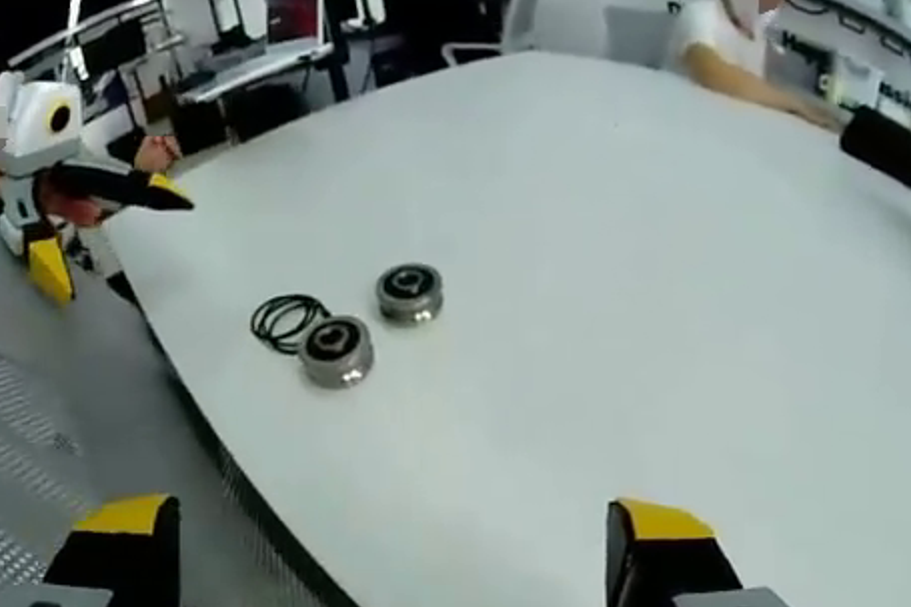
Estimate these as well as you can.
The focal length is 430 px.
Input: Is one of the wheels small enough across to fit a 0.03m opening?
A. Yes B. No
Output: B
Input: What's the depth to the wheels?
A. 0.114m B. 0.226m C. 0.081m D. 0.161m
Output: B
